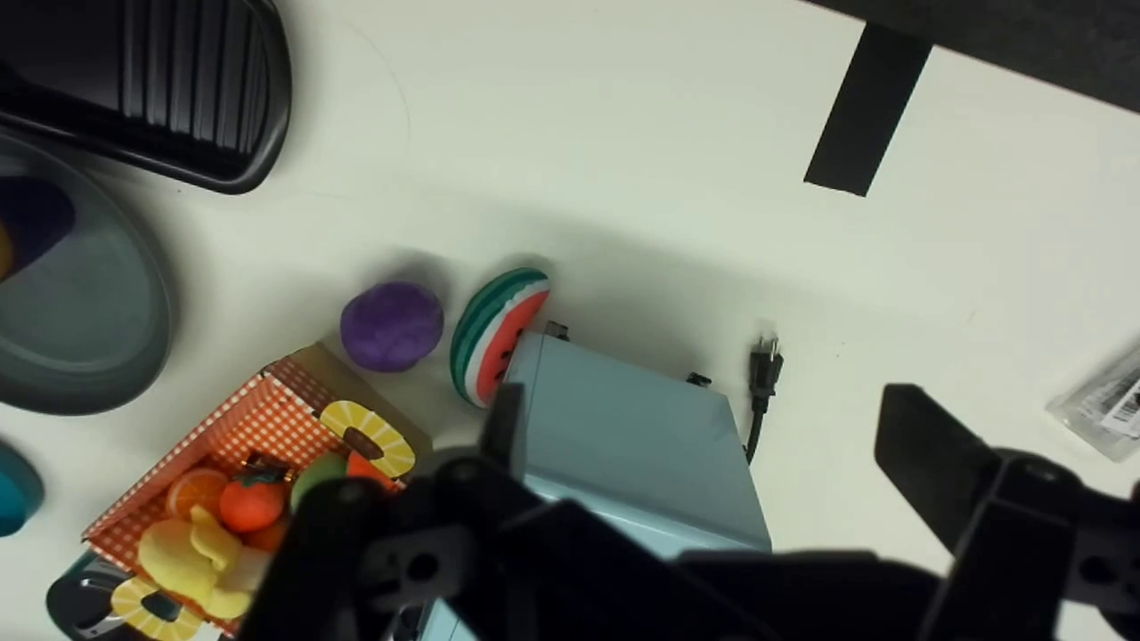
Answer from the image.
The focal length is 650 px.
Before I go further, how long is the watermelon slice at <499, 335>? 11.9 centimeters
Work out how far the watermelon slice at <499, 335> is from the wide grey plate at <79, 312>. 37.2 centimeters
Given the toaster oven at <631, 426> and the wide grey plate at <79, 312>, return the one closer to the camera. the toaster oven
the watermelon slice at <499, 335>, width 4.7 centimeters
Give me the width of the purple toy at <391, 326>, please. 8.0 centimeters
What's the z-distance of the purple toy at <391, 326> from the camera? 49.8 centimeters
